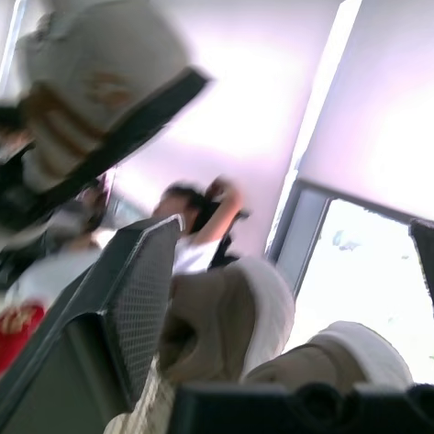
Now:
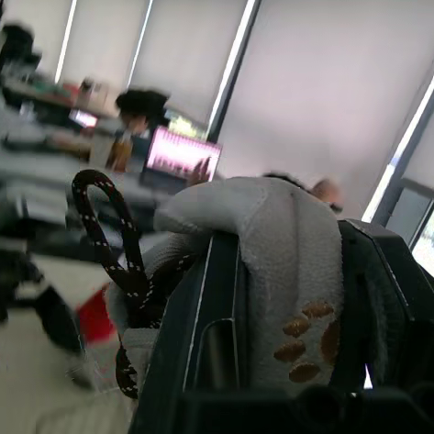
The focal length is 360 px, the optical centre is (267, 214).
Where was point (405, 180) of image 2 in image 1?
[302, 183]
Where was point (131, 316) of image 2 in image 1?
on the gripper
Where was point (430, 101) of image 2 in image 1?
[319, 110]
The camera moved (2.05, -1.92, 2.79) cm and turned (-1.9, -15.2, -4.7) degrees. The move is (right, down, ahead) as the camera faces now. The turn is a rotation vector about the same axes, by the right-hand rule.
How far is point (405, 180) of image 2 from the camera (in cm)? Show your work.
Match in image 1: (302, 183)
Lens distortion: small
Corrected for the turn = (302, 183) rotated by (1.9, 15.2, 4.7) degrees = (407, 176)
Disparity in y = 176 - 180 = -4 px, too small to triangulate
Depth by eye: about 117.4 cm
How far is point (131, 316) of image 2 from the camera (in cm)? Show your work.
Match in image 1: it moves with the camera, so can't triangulate
Depth by eye: about 10.3 cm
